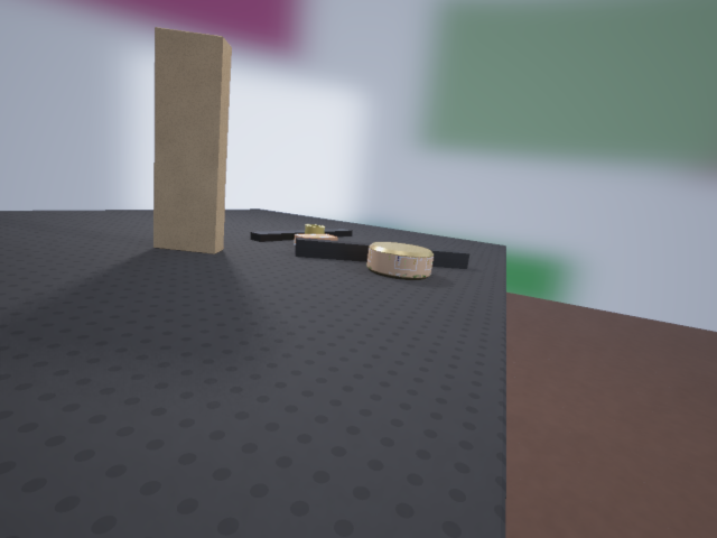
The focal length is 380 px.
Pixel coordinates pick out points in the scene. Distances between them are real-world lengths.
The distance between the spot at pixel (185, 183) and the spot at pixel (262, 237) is 17 centimetres.
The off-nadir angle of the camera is 78°.
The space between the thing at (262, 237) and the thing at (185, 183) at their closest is 11 centimetres.
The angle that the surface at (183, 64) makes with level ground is 90°.
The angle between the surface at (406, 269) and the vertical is 0°.
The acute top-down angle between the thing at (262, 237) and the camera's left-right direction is 56°.
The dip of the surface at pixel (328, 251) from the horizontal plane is 90°.
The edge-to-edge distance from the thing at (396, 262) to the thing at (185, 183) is 20 centimetres.
